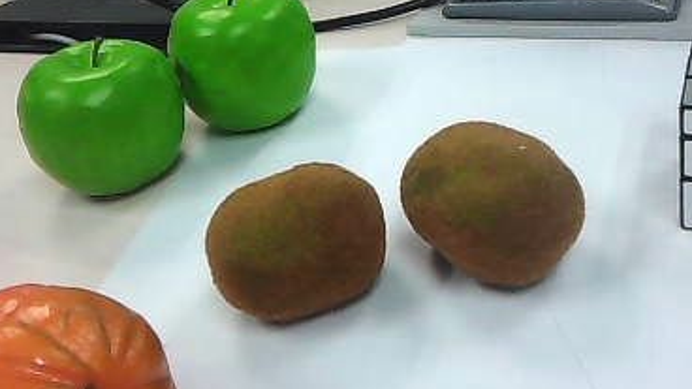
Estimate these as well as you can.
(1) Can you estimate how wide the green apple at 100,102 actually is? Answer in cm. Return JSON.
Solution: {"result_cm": 7.8}
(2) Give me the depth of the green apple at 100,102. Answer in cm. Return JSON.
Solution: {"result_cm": 40.1}
